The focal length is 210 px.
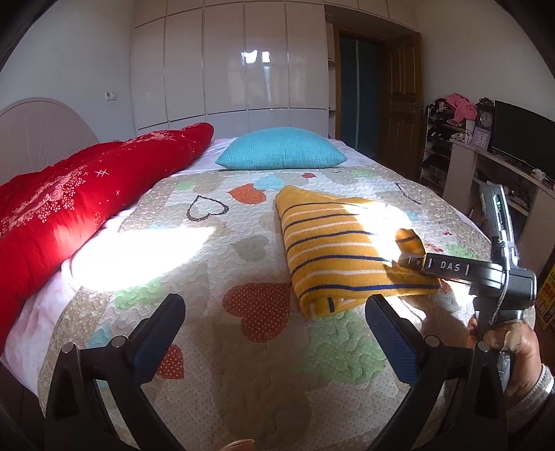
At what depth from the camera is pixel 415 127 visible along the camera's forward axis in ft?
6.393

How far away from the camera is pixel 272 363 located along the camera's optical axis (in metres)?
0.181

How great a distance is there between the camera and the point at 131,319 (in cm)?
21.6

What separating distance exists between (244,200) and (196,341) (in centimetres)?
37.5

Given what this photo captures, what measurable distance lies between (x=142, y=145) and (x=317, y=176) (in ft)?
2.013

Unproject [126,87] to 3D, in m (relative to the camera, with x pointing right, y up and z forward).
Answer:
(-1.573, 1.526, 1.440)

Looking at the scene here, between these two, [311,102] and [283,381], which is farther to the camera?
[311,102]

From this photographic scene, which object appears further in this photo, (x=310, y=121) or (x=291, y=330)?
(x=310, y=121)

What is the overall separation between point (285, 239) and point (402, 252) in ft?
0.549

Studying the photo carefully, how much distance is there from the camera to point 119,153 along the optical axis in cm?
50.5

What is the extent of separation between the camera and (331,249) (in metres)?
0.247

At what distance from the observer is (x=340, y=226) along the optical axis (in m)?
0.280

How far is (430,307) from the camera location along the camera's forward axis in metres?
0.214

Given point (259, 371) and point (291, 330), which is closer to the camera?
point (259, 371)

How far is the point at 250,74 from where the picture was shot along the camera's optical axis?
1664 mm

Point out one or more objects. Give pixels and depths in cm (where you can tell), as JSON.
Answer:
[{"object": "red quilted blanket", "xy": [87, 194]}, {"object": "heart-patterned quilt", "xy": [208, 250], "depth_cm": 34.8}, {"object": "blue pillow", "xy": [281, 149], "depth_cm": 65.0}]

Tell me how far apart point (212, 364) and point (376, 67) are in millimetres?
3781

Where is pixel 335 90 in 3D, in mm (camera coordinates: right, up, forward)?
(791, 1876, 2283)
